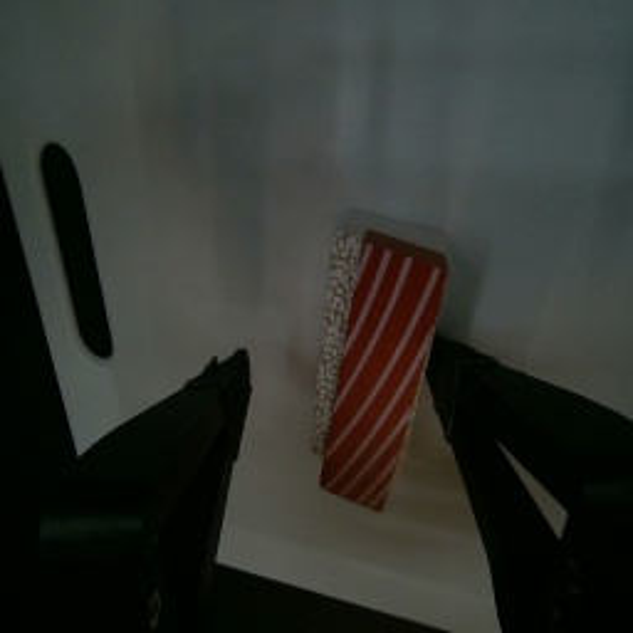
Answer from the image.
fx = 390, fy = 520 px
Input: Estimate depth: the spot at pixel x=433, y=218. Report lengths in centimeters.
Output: Roughly 11 centimeters from the viewpoint.
